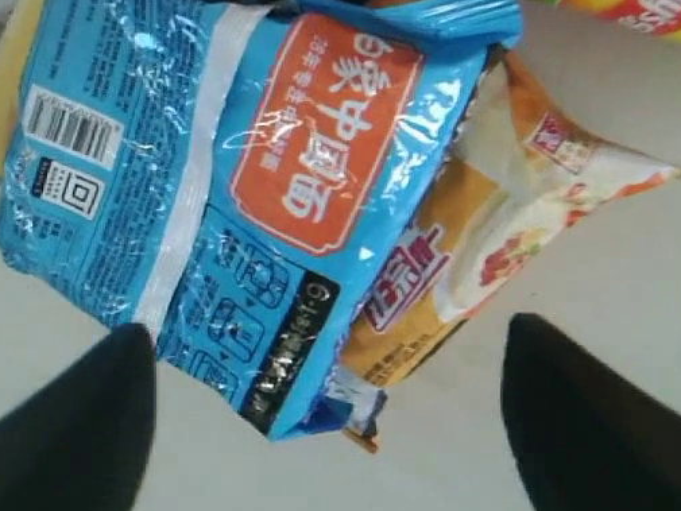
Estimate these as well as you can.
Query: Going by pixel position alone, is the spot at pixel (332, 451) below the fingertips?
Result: yes
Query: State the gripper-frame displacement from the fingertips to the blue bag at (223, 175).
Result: 1.1 in left, 0.3 in up, 3.2 in forward
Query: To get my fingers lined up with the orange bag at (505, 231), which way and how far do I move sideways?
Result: 2.1 in right
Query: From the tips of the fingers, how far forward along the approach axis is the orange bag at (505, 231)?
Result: 2.9 in
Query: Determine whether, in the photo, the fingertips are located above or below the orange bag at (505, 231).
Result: below
